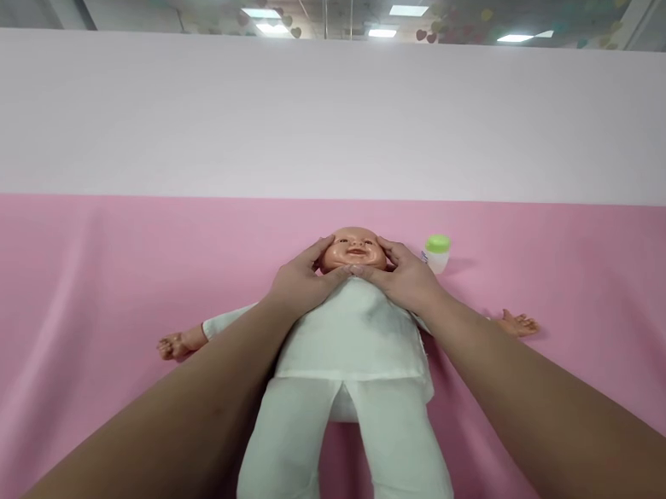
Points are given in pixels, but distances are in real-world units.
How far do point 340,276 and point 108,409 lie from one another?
290mm

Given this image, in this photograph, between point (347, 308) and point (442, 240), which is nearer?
point (347, 308)

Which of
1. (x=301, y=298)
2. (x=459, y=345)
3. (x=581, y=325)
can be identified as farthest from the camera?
(x=581, y=325)

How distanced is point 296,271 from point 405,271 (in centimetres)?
14.2

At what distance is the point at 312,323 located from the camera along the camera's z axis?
1.118ft

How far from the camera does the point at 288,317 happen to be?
0.338 meters

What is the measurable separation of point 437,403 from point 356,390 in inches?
4.53

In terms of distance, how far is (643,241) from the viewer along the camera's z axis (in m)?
0.582

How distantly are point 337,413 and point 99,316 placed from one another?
392 mm

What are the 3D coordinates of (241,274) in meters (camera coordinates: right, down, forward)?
(-0.175, 0.062, 0.559)

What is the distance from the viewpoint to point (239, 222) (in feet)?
2.449

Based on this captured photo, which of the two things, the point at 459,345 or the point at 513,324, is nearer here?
the point at 459,345

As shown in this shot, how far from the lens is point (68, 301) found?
0.482m

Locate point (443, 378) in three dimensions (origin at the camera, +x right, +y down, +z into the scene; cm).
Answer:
(13.1, 20.0, 33.1)

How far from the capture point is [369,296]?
35.8 cm

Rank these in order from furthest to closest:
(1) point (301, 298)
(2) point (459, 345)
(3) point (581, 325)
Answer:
(3) point (581, 325)
(1) point (301, 298)
(2) point (459, 345)

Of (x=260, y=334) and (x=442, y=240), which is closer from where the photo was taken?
(x=260, y=334)

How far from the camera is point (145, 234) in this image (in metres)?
0.685

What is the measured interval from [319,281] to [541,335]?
324 mm

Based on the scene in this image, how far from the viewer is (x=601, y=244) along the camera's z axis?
1.901 feet

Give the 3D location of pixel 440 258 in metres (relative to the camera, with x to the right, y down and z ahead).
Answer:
(0.186, 0.019, 0.456)

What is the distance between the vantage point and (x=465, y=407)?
0.306 metres

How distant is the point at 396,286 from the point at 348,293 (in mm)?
63
